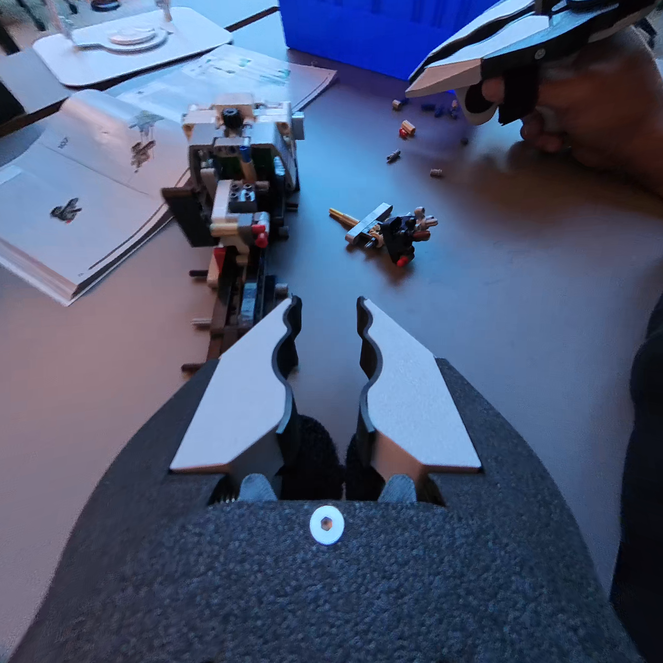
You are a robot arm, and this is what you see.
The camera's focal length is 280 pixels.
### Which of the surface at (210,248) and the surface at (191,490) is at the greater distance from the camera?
The surface at (210,248)

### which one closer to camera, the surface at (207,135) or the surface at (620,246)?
The surface at (207,135)

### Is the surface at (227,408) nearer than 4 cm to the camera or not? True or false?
False

